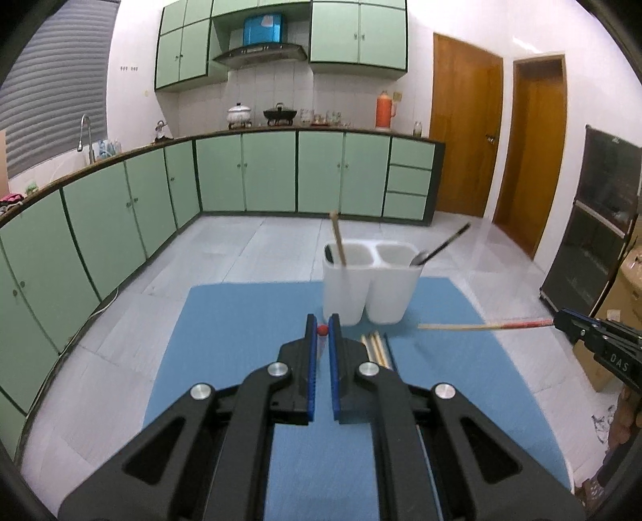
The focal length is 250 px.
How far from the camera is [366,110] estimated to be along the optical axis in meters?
2.03

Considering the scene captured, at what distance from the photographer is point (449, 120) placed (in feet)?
6.50

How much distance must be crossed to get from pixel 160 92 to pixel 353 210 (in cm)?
233.9

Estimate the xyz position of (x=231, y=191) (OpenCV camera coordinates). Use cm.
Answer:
(-80.5, -63.1, 202.6)

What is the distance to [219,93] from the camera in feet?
6.46

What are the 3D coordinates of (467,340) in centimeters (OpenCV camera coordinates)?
(25.5, 13.6, 36.2)

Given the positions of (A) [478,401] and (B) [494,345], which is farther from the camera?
(B) [494,345]

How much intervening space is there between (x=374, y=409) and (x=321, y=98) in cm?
253.0

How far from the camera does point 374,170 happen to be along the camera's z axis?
1847 mm

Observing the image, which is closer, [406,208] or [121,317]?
[121,317]

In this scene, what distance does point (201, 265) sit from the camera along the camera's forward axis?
144.3 cm

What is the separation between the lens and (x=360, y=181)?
1.91 metres

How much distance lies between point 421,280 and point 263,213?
184.7 cm

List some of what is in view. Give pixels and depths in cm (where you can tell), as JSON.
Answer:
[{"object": "dark-handled utensil", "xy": [441, 245]}, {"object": "blue mat", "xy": [249, 321], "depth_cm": 39.7}]

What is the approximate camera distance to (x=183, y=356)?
12.53 inches

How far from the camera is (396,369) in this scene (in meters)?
0.32

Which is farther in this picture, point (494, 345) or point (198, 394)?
point (494, 345)

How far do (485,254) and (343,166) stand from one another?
1374mm
